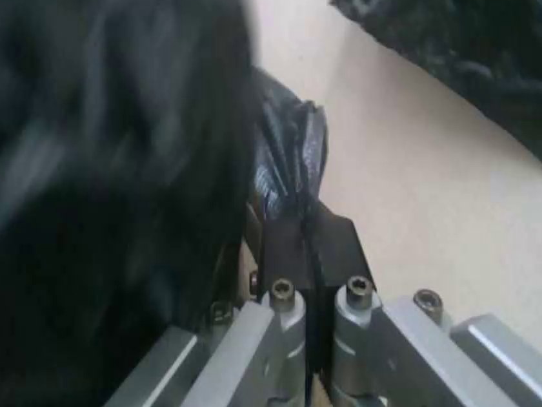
what depth is the spot at (388, 101) at
I need it in millimetres.
414 millimeters.
In the actual world, the spot at (531, 307) is how far from the spot at (433, 228) (millimetres)?
110 millimeters.
Nearer to camera: the spot at (388, 120), or the spot at (530, 145)?
The spot at (530, 145).
In terms of distance from the camera, by what margin does the spot at (375, 208) exceed the spot at (519, 176) (millimetres)?
140 millimeters.
Now find how far the spot at (519, 176) is from the spot at (388, 101). I need it in millimetres.
164 millimeters.
Is the spot at (433, 228) nearer to the point the photo was taken from than the spot at (531, 307)? Yes or no?
No.
distance from the spot at (375, 208) to the spot at (530, 145) (millimetres)?
190 millimeters.
